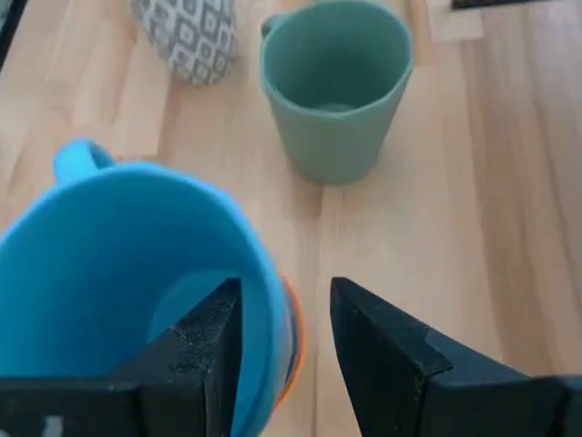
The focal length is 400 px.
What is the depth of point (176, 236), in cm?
14.2
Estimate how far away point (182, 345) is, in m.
0.068
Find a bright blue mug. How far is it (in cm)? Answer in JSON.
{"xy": [134, 238], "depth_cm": 13.8}
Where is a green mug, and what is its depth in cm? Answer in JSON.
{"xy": [336, 47], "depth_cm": 27.1}
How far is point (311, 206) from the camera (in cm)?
30.2
